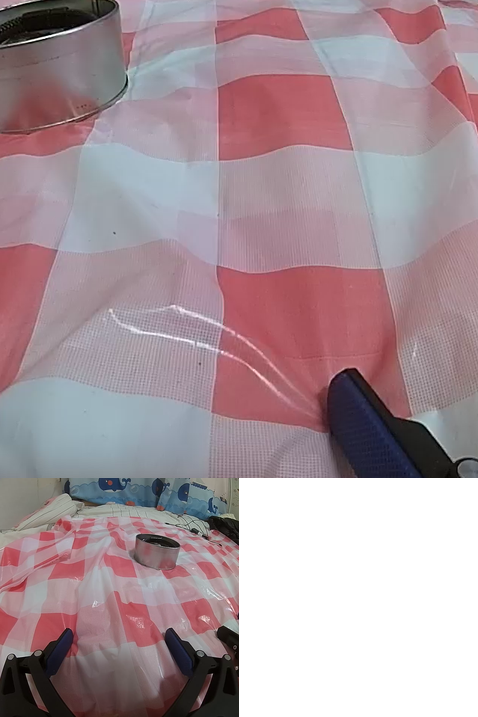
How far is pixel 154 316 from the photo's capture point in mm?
121

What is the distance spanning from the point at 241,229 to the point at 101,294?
0.051 m

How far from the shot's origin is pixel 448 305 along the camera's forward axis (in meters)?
0.126

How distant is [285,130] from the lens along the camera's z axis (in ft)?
0.613

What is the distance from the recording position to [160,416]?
0.101 meters

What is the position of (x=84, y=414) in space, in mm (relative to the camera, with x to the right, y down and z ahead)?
(-35, 41, 98)

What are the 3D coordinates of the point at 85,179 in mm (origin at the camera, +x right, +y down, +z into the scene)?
(-57, -23, 166)

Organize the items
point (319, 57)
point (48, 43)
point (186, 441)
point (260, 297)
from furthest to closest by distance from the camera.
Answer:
point (319, 57) > point (48, 43) > point (260, 297) > point (186, 441)

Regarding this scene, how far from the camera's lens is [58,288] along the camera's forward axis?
130 millimetres

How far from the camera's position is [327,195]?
163 millimetres

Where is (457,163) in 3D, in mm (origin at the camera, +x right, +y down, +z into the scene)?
(87, -29, 165)

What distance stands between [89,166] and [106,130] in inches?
1.04

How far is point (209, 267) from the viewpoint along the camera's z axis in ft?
0.451

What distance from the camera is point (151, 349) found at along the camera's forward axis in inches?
4.46

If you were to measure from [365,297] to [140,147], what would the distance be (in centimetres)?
10.6

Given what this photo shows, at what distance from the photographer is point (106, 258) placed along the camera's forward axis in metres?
0.139

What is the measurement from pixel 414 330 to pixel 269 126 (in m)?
0.103

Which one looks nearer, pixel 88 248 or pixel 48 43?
pixel 88 248

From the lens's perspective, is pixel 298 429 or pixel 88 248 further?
pixel 88 248

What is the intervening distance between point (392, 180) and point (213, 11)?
0.674 feet

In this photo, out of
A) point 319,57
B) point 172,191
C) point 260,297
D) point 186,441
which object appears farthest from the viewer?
point 319,57

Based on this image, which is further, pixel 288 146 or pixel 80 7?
pixel 80 7

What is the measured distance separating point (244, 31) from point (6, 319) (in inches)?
8.73
